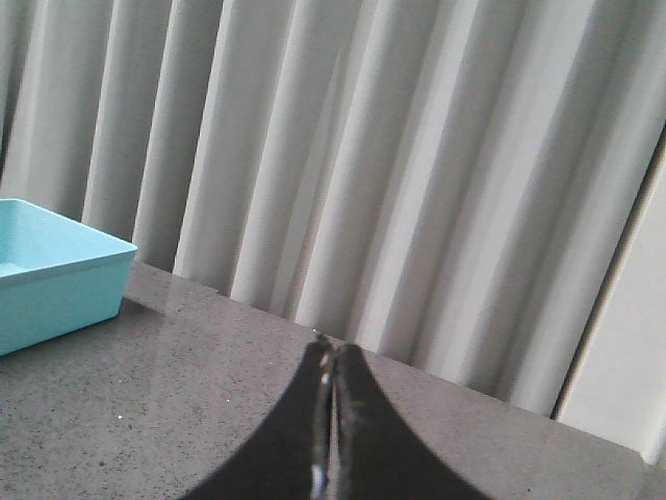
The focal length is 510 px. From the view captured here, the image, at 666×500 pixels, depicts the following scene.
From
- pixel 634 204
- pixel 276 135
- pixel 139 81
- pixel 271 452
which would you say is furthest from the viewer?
pixel 139 81

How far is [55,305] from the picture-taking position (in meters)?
0.600

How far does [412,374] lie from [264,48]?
21.95 inches

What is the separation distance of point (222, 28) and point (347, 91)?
0.220m

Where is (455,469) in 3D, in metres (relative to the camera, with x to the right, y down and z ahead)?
(0.131, 0.254, 0.568)

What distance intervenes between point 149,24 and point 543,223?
0.726 m

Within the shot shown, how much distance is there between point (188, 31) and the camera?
0.841 meters

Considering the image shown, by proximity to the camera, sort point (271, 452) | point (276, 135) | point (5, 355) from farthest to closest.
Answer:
point (276, 135), point (5, 355), point (271, 452)

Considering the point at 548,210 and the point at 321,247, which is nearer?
the point at 548,210

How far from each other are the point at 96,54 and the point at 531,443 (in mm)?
954

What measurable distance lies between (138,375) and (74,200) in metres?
0.551

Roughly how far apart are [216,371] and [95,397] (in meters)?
0.146

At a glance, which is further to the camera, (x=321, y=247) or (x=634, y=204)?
(x=321, y=247)

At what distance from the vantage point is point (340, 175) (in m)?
0.774

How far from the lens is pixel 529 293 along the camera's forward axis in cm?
75.2

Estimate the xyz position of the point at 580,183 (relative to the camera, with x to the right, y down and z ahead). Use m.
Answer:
(0.337, -0.076, 0.711)

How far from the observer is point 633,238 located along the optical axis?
0.678 m

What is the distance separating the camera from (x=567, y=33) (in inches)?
25.94

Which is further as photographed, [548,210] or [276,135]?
[276,135]

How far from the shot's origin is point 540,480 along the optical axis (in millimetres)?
585

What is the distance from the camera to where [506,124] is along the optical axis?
71.7 cm

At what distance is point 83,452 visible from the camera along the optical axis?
17.99 inches

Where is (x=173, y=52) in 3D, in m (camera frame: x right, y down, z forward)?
(-0.269, -0.306, 0.843)
